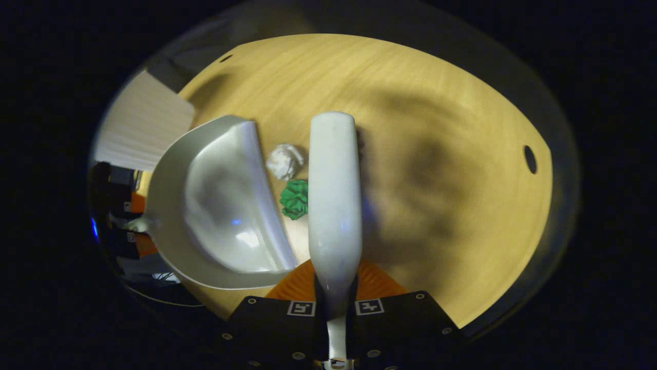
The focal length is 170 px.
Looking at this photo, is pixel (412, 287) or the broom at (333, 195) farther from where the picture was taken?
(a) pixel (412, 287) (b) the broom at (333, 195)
(a) pixel (412, 287)
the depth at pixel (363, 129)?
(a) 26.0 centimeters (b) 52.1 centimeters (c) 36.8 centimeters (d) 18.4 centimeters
(d) 18.4 centimeters
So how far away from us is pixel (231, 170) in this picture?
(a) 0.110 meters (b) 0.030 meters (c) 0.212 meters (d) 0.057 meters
(c) 0.212 meters
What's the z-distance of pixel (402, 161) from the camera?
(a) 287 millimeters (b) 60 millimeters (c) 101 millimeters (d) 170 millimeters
(d) 170 millimeters
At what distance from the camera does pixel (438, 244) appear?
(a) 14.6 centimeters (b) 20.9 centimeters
(a) 14.6 centimeters
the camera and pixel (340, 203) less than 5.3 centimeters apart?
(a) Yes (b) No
(b) No
